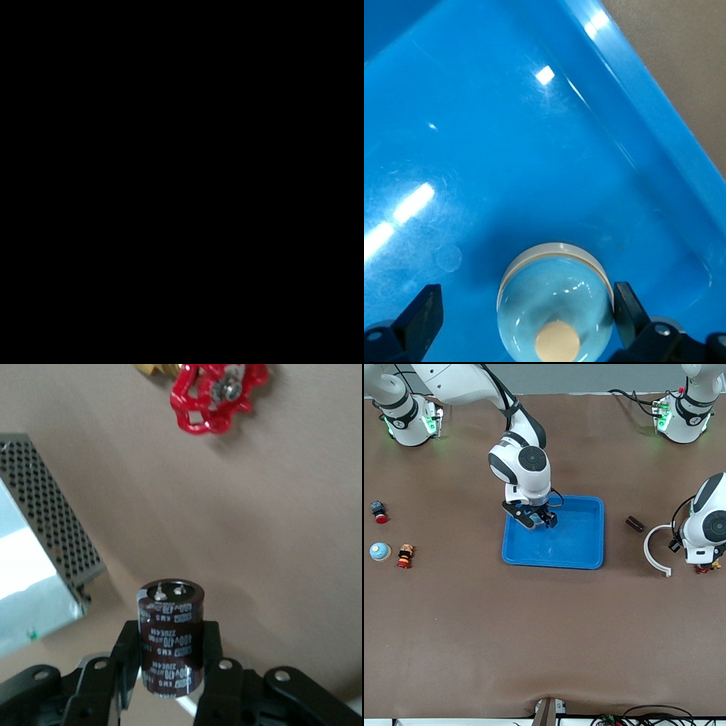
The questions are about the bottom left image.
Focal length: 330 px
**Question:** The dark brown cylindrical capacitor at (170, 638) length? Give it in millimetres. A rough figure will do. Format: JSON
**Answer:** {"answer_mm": 52}

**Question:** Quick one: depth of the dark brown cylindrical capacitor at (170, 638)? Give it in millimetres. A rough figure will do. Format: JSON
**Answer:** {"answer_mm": 136}

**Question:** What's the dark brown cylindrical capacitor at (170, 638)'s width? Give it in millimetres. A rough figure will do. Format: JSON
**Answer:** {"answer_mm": 27}

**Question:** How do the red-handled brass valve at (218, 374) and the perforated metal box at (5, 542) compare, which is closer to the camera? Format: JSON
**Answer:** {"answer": "red-handled brass valve"}

